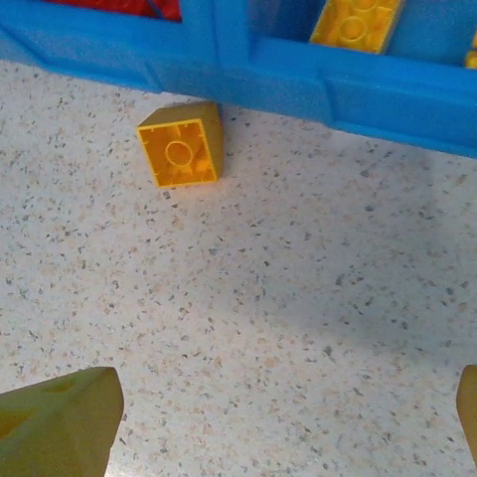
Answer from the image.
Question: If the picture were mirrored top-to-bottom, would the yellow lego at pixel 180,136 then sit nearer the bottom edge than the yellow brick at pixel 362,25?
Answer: no

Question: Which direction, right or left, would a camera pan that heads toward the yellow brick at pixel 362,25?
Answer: right

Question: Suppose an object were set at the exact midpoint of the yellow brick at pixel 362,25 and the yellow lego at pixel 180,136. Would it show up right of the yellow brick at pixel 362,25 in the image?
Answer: no

